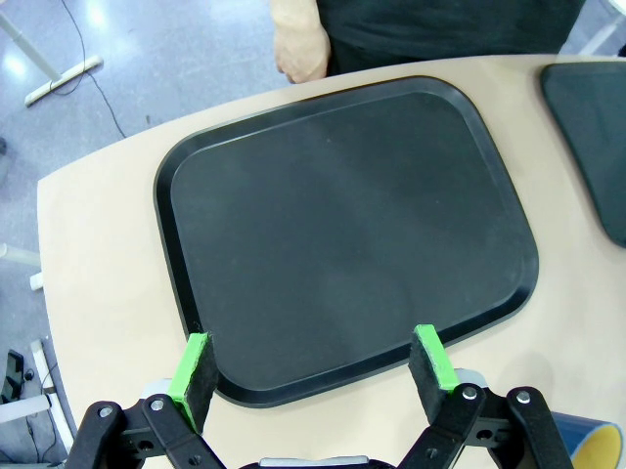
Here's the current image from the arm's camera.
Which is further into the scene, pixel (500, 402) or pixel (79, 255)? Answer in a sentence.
Pixel (79, 255) sits farther back.
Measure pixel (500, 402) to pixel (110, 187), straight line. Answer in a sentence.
I get 374 mm.
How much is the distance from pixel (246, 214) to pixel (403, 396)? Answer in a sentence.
It comes to 220 mm.
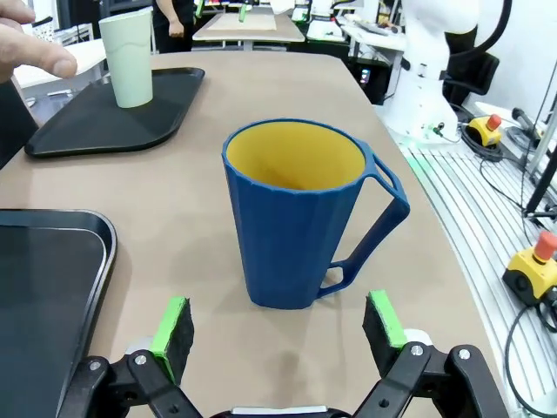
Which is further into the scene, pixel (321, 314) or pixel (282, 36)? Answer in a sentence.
Pixel (282, 36) sits farther back.
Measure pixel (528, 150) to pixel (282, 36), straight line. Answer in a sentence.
I get 1317 mm.
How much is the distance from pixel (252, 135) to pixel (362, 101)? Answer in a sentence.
It comes to 423 mm.
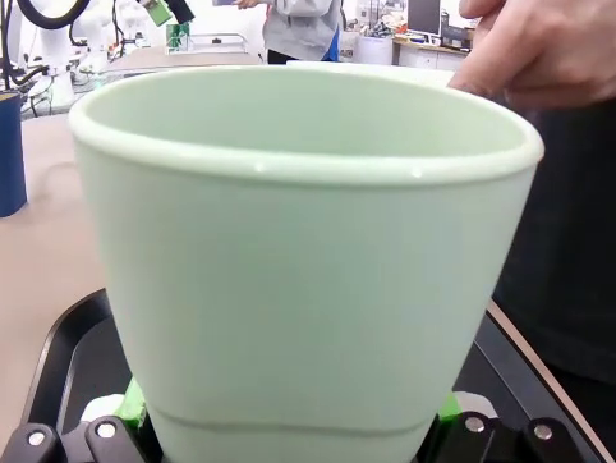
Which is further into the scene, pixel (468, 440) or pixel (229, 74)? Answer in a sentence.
Pixel (229, 74) sits farther back.
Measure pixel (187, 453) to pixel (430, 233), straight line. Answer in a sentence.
I get 70 mm.
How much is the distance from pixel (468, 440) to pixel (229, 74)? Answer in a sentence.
It comes to 107 mm.
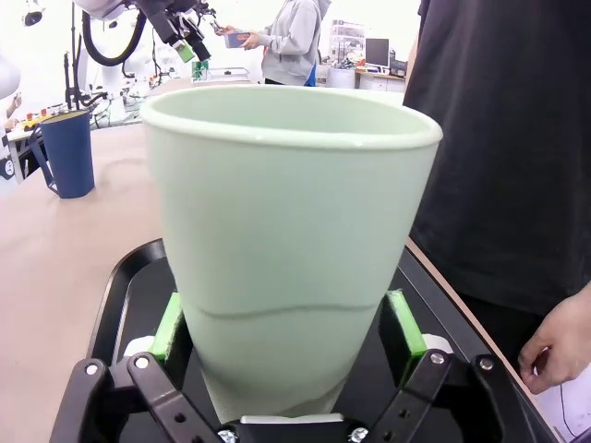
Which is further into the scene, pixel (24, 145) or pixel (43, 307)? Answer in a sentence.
Pixel (24, 145) sits farther back.
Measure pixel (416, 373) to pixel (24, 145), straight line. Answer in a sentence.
I get 2346 mm.
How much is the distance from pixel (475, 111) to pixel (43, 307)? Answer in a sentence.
It comes to 424 mm.
